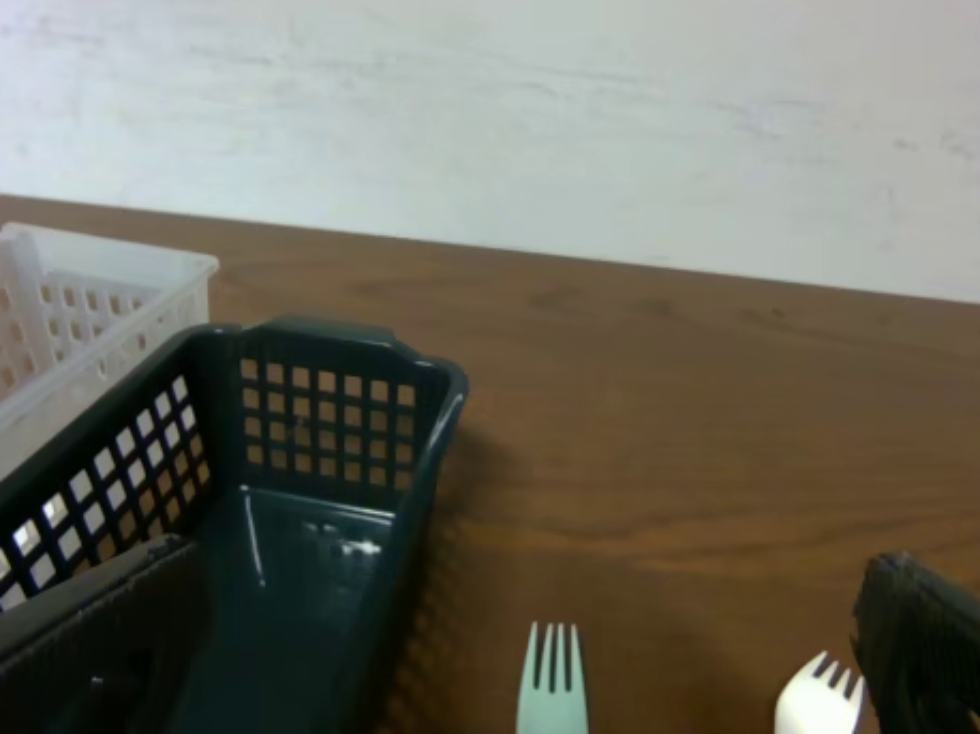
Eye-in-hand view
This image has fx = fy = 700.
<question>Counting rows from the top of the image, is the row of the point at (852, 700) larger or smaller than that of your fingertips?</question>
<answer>larger</answer>
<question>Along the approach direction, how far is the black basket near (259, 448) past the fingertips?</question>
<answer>208 mm</answer>
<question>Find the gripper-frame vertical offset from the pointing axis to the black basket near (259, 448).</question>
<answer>down by 111 mm</answer>
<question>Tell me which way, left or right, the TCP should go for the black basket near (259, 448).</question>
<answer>left</answer>
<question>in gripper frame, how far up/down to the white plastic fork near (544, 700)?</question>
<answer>down by 154 mm</answer>
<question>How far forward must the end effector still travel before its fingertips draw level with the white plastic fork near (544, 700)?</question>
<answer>106 mm</answer>
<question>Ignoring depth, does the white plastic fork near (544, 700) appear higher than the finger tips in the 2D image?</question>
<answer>no</answer>
